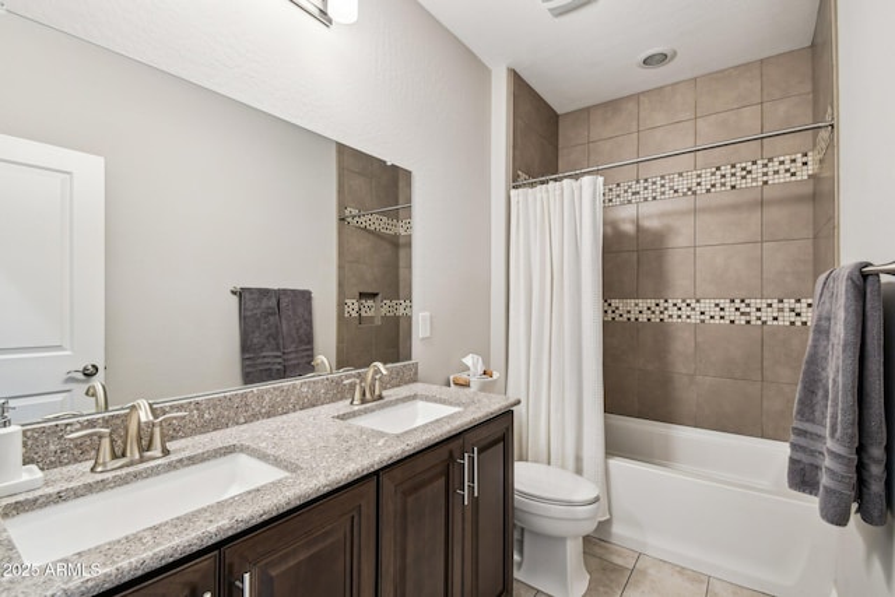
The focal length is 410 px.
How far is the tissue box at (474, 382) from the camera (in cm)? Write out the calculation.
Endpoints: (449, 377), (498, 384)
Actual size: about 25.3 cm
Apparent size = sqrt((498 - 449)^2 + (384 - 377)^2) = 49 px
Depth = focal length * actual size / apparent size = 410 * 25.3 / 49 = 211.7 cm
